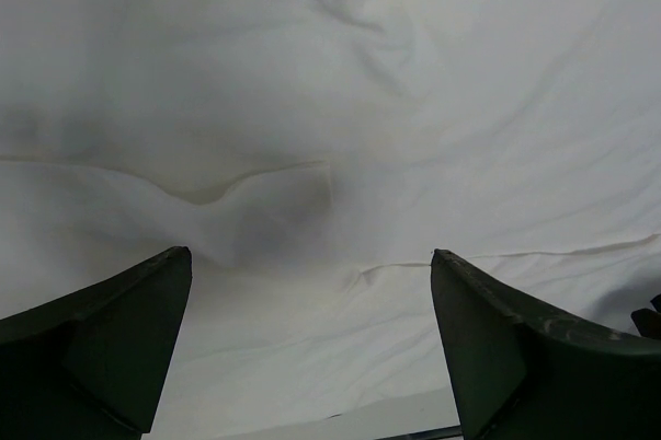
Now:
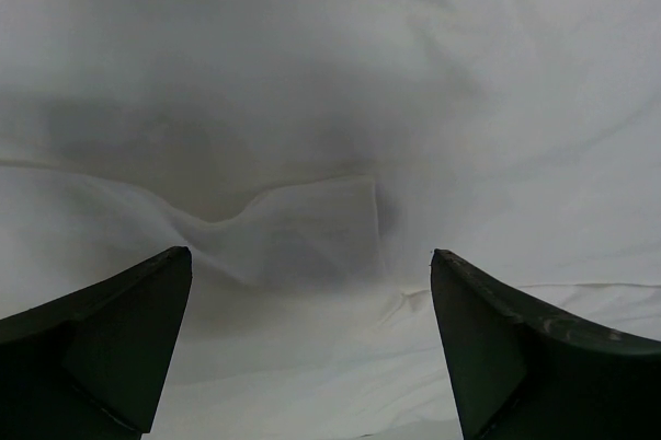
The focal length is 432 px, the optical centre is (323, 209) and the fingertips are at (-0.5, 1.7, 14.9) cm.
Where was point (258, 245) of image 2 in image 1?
[239, 227]
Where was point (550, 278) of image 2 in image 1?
[481, 251]
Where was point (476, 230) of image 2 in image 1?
[415, 210]
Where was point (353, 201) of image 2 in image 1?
[313, 186]
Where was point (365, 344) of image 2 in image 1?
[330, 319]
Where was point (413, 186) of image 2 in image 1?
[365, 174]
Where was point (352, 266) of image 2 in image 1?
[315, 245]
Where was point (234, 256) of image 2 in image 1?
[217, 237]
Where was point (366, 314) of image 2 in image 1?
[330, 290]
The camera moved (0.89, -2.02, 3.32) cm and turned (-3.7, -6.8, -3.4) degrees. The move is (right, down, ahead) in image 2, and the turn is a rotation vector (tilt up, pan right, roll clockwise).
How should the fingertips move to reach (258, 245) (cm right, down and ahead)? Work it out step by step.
Match in image 1: (239, 227)
Lens distortion: small
With the camera's turn undone = (239, 227) rotated by (3.7, 6.8, 3.4) degrees = (291, 196)
Shift in y = 196 - 245 = -49 px
Pixels from centre = 196 - 209 = -13 px
Depth = (focal length · move down - pixels from centre · move ahead) / shift = (432 · (-2.02) - (-13) · 3.32) / (-49) = (-872.64 - (-43.16)) / (-49) = -829.48 / (-49) = 16.9 cm
Right of the camera = (x - centre x) · depth / focal length = (258 - 323) · 16.9 / 432 = -2.5 cm
Down from the camera = (y - centre y) · depth / focal length = (245 - 209) · 16.9 / 432 = 1.4 cm
From the fingertips = (right, down, depth) - fingertips = (-2.5, 1.4, 16.9) - (-0.5, 1.7, 14.9) = (-2.0, -0.3, 2.0) cm
If I closed now, would that point be between the fingertips? maybe
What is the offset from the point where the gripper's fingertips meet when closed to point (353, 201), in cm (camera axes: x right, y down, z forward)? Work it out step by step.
Match in image 1: (313, 186)
Lens distortion: small
With the camera's turn undone = (313, 186) rotated by (3.7, 6.8, 3.4) degrees = (367, 159)
Shift in y = 159 - 201 = -42 px
Pixels from centre = 159 - 209 = -50 px
Depth = (focal length · move down - pixels from centre · move ahead) / shift = (432 · (-2.02) - (-50) · 3.32) / (-42) = (-872.64 - (-166)) / (-42) = -706.64 / (-42) = 16.8 cm
Right of the camera = (x - centre x) · depth / focal length = (353 - 323) · 16.8 / 432 = 1.2 cm
Down from the camera = (y - centre y) · depth / focal length = (201 - 209) · 16.8 / 432 = -0.3 cm
From the fingertips = (right, down, depth) - fingertips = (1.2, -0.3, 16.8) - (-0.5, 1.7, 14.9) = (1.7, -2.0, 1.9) cm
If I closed now, would that point be between the fingertips? no
